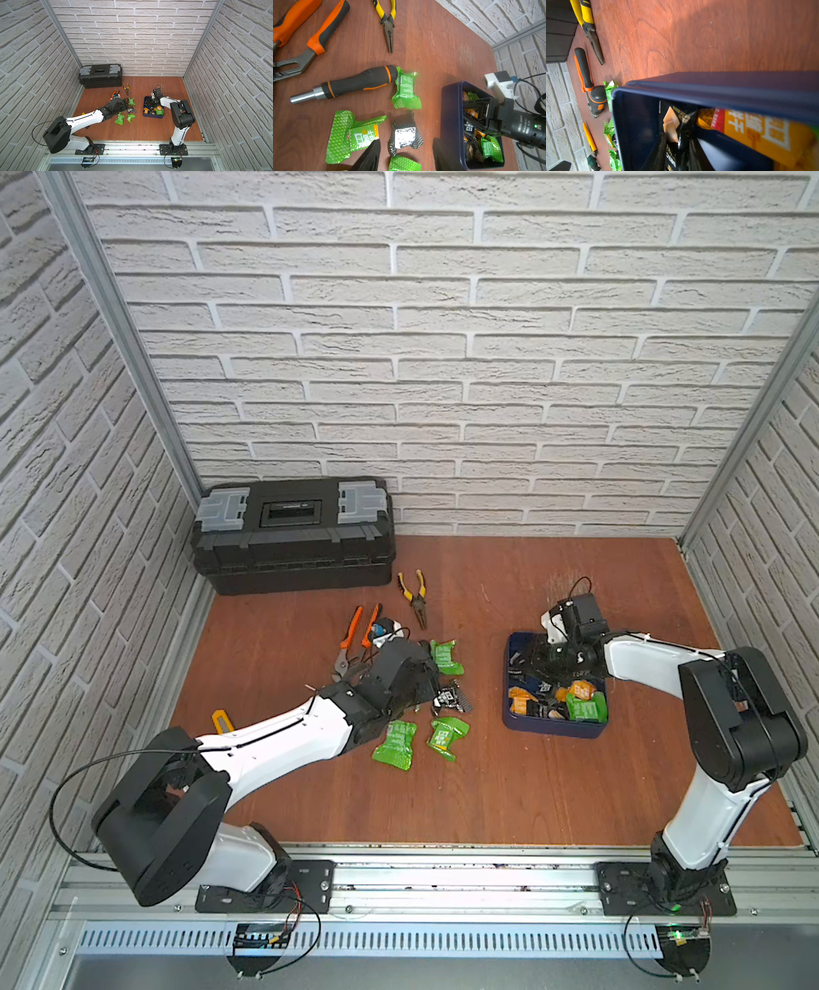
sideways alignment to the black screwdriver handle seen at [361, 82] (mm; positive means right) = -74
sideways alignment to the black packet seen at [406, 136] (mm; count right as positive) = -2
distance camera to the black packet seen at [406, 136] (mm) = 178
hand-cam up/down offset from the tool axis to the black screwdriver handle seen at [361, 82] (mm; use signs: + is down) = -26
